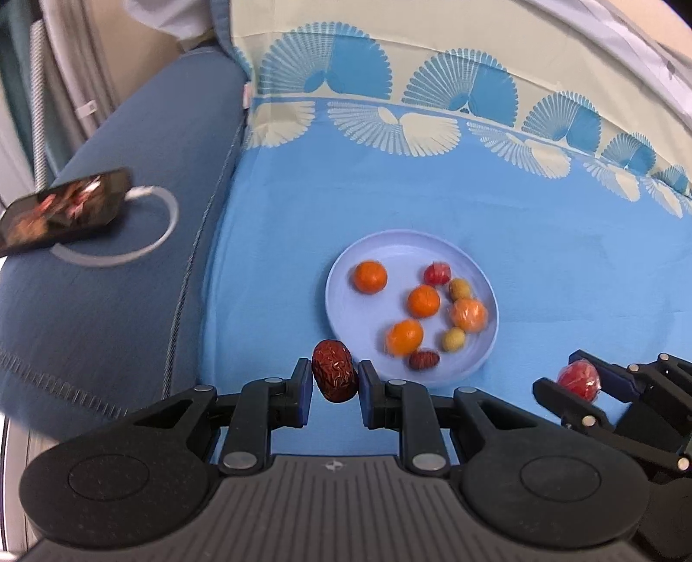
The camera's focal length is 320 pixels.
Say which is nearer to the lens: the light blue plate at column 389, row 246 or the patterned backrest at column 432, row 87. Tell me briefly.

The light blue plate, I think.

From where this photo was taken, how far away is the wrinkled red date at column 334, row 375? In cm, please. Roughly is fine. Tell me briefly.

Looks like 14cm.

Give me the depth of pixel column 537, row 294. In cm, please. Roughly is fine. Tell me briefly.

39cm, roughly.

